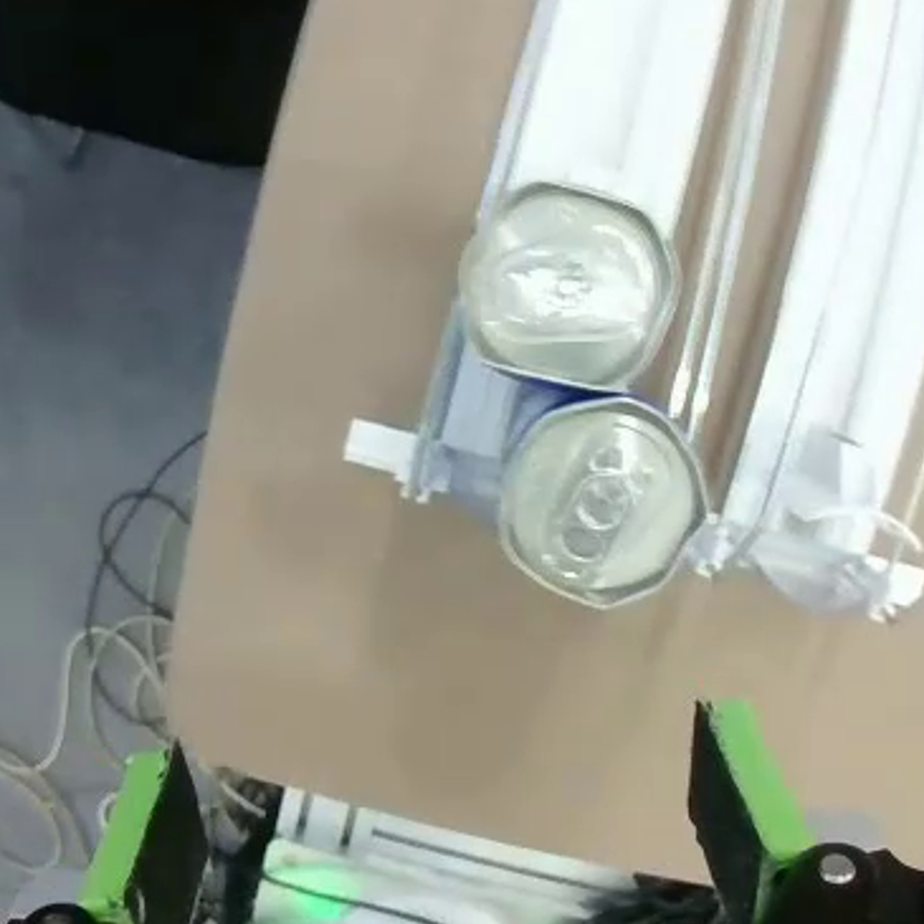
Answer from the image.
2.8 cm of clearance, enough for the can at (565, 277)?
Answer: no
How far away does the can at (565, 277) sit from the point where this was shot (cm)? Roughly is fine. Leave out the unit.
Answer: 21
